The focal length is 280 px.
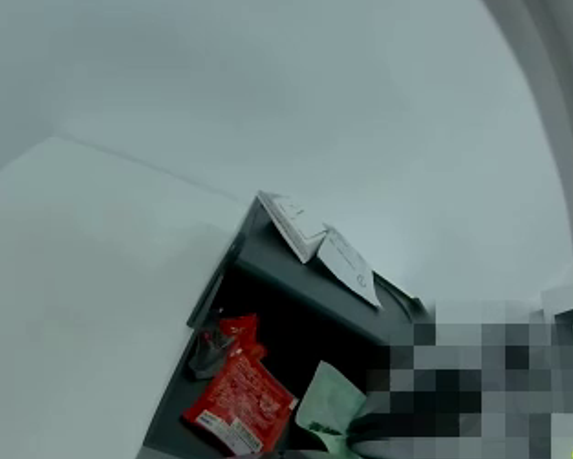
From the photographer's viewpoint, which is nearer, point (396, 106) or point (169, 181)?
point (169, 181)

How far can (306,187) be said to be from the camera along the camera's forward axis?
1.718 feet

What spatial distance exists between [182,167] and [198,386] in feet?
1.235

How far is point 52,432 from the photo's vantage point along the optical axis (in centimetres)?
8.6

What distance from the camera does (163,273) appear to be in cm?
23.8

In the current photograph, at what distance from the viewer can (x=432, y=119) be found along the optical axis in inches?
20.41

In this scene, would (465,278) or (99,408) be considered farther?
(465,278)

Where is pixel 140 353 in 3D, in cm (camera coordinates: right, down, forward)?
(-9.9, 7.8, 15.6)

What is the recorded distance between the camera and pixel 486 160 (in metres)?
0.597

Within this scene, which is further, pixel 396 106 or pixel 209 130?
pixel 396 106

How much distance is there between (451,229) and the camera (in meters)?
0.681

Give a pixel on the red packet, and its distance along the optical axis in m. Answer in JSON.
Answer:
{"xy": [238, 399], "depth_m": 0.149}

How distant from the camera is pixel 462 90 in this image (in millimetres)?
500

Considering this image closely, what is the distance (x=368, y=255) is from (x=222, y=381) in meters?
0.552

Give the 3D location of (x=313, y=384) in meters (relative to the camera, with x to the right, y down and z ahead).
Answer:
(0.022, 0.118, 0.188)

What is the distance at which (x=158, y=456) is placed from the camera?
0.103 metres

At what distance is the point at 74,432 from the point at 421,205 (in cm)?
69.0

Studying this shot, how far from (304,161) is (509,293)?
3.201 ft
